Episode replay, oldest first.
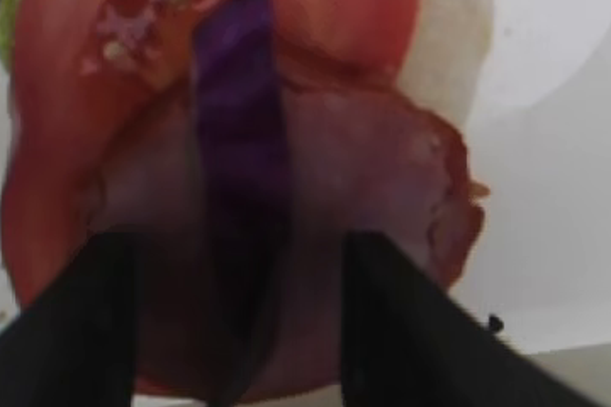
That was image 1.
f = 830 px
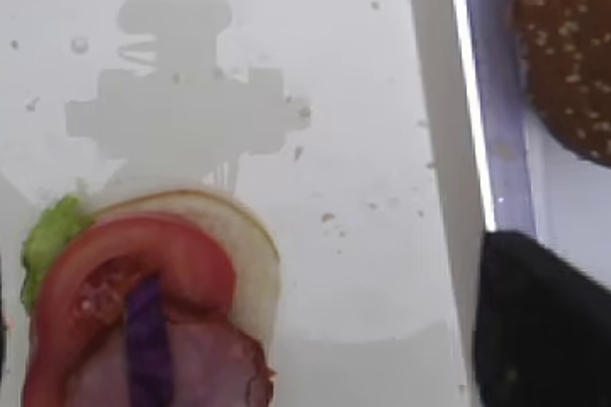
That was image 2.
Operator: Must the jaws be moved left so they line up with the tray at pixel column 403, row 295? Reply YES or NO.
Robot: NO
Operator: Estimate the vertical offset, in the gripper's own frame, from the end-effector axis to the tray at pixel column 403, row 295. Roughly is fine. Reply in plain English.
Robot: In the wrist camera image, the vertical offset of the tray at pixel column 403, row 295 from the gripper's pointing line is 10 cm down.
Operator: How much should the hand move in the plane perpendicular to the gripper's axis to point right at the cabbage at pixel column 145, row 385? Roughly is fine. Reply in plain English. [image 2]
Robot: To point right at the cabbage at pixel column 145, row 385, I need to shift 3 cm left and 10 cm down.
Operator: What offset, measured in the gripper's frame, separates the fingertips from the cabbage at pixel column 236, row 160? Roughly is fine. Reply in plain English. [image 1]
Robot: Seen from the gripper's frame, the fingertips reach the cabbage at pixel column 236, row 160 by moving 0 cm left, 2 cm up and 1 cm forward.
